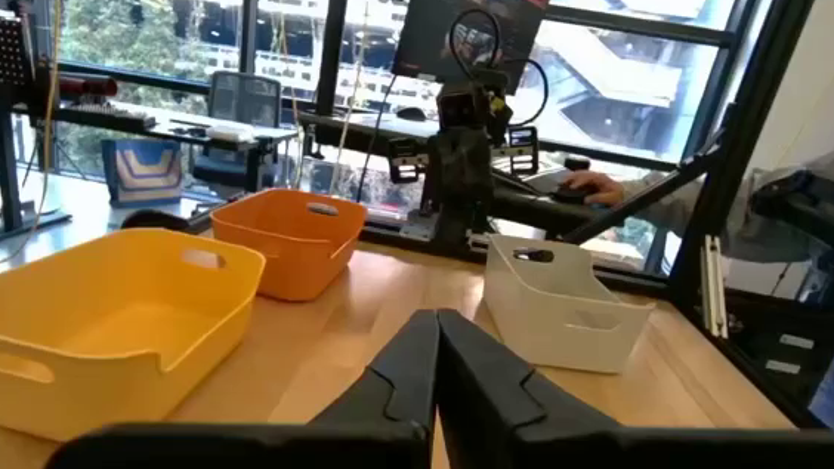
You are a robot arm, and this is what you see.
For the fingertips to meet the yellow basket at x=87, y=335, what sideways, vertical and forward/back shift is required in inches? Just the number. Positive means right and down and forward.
(-10.4, +5.8, +9.9)
